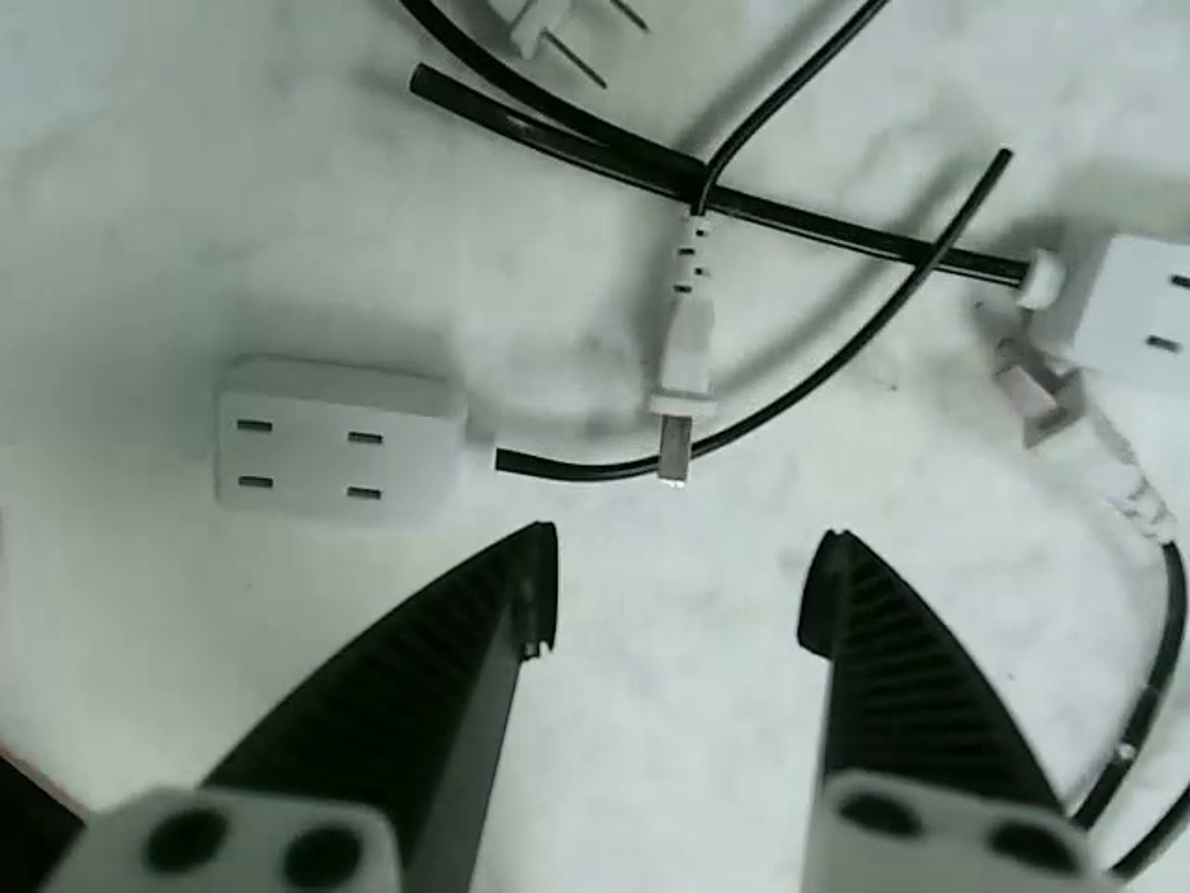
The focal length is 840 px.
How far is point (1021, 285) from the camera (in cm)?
17.3
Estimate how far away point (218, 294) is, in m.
0.175
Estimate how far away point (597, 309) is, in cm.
17.9
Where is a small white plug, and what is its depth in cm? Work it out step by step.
Position in the image: (683, 399)
Opposite edges: (682, 240), (682, 484)
Apparent size = 484 - 240 = 244 px
Actual size ~ 4.9 cm
Distance = focal length * actual size / apparent size = 840 * 4.9 / 244 = 16.9 cm
